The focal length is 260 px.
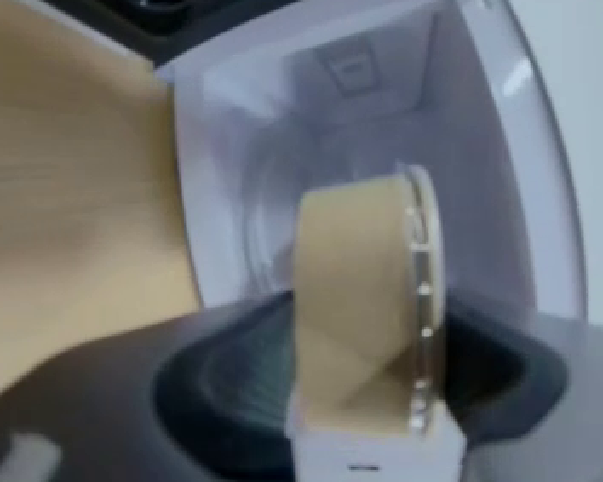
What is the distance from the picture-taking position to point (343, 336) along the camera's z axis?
0.267 ft

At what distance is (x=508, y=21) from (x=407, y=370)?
172 millimetres

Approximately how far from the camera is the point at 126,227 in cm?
14.9

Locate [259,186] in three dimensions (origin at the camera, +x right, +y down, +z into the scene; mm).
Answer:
(-34, -42, 204)

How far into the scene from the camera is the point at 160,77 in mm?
158

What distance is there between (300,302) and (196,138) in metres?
0.13

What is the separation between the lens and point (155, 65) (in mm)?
148

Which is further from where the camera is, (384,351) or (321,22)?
(321,22)

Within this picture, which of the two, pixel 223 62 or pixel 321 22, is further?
pixel 223 62

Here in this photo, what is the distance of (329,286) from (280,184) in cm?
16.7

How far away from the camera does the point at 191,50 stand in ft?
0.46

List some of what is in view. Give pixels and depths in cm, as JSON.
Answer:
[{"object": "tan plastic food container", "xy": [348, 290], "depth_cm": 8.1}]

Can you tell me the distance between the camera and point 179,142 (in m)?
0.17

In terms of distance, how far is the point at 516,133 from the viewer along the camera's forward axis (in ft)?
0.30

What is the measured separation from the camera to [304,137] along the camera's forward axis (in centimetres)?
30.4

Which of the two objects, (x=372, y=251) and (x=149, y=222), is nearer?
(x=372, y=251)

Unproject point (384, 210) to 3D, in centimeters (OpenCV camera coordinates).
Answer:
(2.6, -0.9, 7.9)

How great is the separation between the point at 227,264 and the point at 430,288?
125 millimetres
